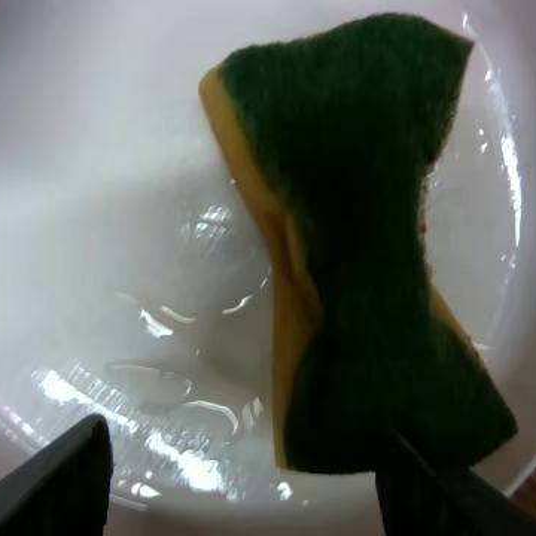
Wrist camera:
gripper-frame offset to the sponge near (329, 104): Right: 16 millimeters, then up: 61 millimeters, then forward: 19 millimeters
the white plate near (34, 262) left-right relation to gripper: Left
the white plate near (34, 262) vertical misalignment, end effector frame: Up: 17 millimeters
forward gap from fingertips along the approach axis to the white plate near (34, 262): 48 millimeters
